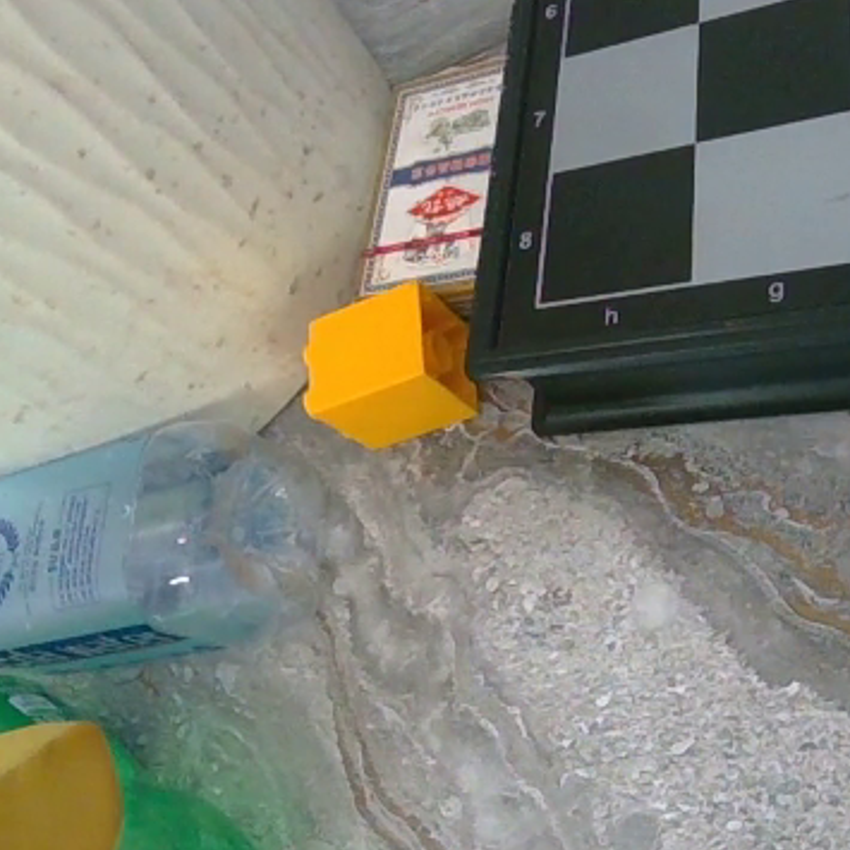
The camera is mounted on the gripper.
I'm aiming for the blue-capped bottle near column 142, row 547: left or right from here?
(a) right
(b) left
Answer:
(b)
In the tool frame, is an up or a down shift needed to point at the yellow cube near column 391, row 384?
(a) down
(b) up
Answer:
(a)
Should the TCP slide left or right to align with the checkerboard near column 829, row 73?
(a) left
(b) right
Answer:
(b)
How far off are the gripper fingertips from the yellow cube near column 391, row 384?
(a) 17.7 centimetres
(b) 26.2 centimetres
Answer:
(a)
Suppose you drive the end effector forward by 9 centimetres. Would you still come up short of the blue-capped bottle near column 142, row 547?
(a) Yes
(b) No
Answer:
(a)
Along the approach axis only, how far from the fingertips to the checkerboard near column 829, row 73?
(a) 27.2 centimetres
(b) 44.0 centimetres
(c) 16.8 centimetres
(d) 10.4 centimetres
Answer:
(c)
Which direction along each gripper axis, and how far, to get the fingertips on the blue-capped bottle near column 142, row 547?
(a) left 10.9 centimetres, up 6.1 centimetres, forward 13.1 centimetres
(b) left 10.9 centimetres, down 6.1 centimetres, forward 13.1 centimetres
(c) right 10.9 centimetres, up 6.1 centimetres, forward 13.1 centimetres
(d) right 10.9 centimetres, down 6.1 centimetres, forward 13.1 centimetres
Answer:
(b)
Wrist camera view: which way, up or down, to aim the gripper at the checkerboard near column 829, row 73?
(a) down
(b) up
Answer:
(b)
